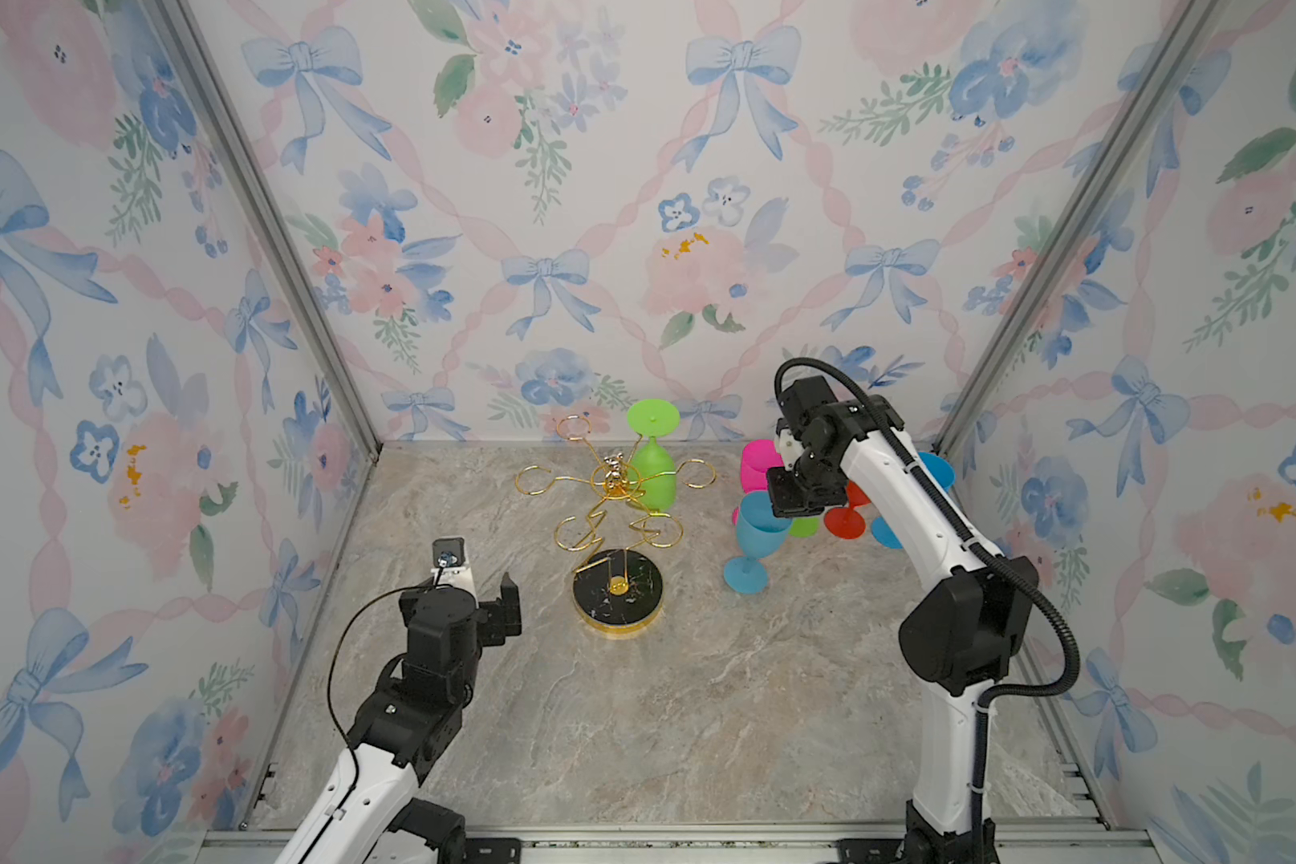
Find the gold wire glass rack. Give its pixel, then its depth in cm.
(618, 590), 99.9 cm
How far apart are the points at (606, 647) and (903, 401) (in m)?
0.76
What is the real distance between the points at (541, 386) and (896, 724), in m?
0.84
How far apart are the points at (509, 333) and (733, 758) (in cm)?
79.1
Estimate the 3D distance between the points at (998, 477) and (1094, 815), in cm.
55.6
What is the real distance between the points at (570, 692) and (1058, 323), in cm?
96.5
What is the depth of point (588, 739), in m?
0.87
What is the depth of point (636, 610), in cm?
98.0
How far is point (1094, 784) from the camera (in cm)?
87.4
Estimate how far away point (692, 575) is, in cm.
104.2
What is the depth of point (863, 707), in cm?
89.7
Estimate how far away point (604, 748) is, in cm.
86.1
